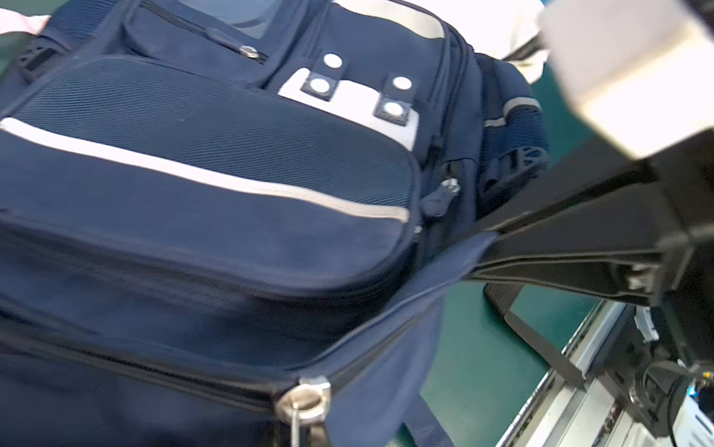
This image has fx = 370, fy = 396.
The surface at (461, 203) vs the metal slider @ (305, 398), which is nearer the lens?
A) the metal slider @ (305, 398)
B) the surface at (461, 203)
A)
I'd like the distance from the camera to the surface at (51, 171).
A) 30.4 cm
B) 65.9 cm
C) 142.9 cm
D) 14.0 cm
D)
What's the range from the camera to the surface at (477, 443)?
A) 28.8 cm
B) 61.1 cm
A)
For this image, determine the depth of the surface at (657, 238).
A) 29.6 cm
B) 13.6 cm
B)
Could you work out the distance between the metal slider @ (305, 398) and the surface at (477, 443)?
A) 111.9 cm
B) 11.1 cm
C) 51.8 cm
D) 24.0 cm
D)
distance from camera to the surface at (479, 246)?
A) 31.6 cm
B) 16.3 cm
B)
